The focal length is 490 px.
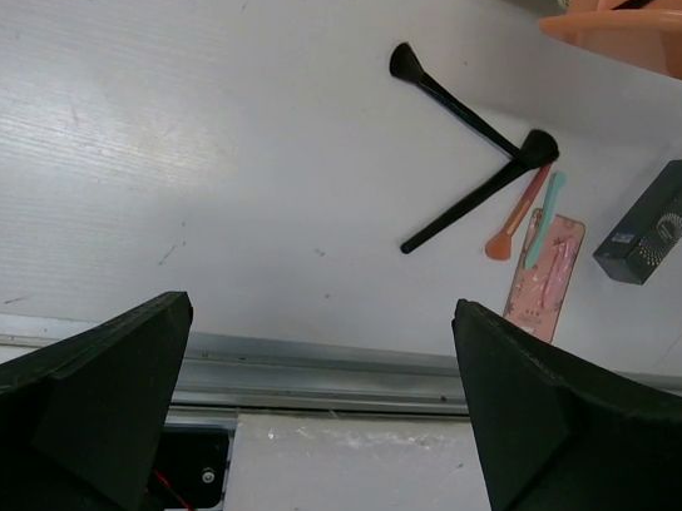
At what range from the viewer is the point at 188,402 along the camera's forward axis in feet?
1.424

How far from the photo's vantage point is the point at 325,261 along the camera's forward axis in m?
0.444

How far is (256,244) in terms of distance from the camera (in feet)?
1.390

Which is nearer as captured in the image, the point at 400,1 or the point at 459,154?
the point at 400,1

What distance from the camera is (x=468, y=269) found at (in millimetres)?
489

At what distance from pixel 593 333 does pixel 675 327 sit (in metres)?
0.125

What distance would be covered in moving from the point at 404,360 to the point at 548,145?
0.840 feet

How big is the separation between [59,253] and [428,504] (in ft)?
1.391

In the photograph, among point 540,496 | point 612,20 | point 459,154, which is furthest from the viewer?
point 459,154

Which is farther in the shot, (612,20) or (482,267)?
(482,267)

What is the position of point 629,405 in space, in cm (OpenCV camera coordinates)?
(4.1, 2.1, 6.9)

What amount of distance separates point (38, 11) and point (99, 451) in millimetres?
378

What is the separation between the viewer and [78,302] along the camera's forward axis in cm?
38.9

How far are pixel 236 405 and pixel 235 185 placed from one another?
19.7cm

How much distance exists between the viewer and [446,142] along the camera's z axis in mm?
463

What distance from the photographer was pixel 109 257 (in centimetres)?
39.1

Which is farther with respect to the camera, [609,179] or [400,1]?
[609,179]

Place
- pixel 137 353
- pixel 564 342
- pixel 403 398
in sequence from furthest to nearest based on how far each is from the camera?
pixel 564 342 > pixel 403 398 > pixel 137 353

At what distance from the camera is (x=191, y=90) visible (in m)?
0.391

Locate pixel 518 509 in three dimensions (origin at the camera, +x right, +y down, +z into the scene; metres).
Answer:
(0.035, 0.050, 0.096)

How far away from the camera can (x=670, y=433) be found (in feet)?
0.174

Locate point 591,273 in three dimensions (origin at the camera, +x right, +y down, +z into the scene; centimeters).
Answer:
(27.3, 2.0, 53.7)

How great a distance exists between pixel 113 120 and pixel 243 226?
0.425 ft
